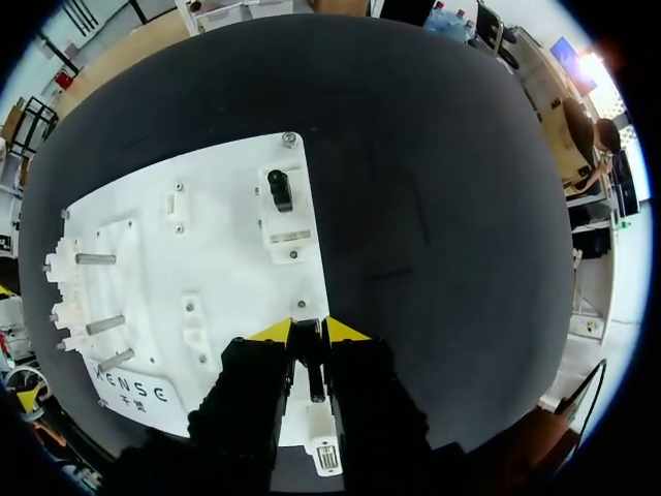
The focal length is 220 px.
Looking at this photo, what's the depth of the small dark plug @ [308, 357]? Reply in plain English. Approximately 9.9 cm.
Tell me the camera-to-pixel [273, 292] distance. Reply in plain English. Maybe 13.4 cm.
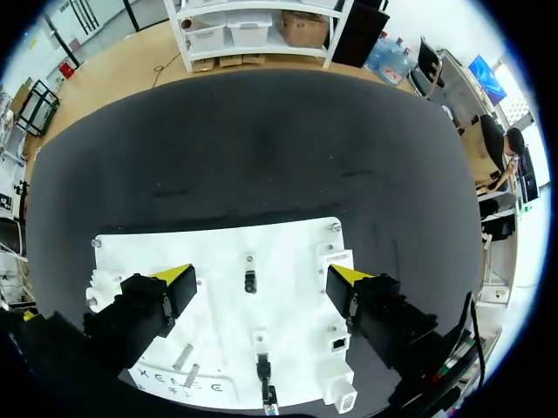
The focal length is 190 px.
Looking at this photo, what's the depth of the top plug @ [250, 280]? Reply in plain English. Approximately 13.6 cm.
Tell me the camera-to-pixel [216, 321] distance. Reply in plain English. Maybe 14.7 cm.
